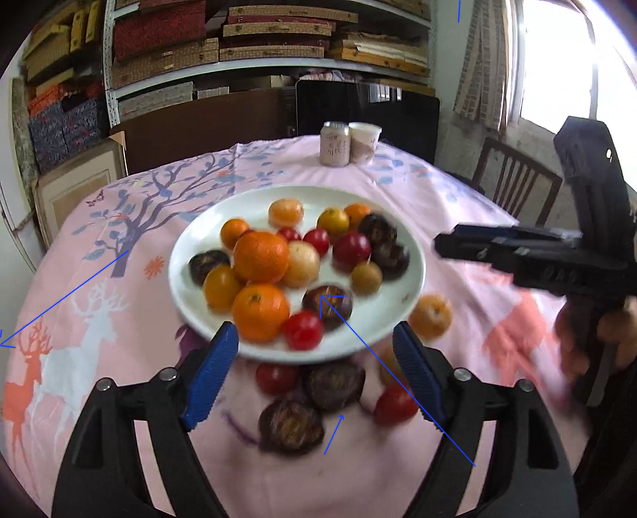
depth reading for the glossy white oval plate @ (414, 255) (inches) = 9.2
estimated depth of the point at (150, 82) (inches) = 27.4
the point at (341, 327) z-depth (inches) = 7.7
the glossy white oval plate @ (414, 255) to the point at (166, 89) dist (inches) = 49.9
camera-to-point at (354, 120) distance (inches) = 44.1
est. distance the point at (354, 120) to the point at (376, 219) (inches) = 44.1
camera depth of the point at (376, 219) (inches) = 10.0
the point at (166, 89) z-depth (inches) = 30.8
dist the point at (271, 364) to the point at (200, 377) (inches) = 3.4
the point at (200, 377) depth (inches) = 2.9
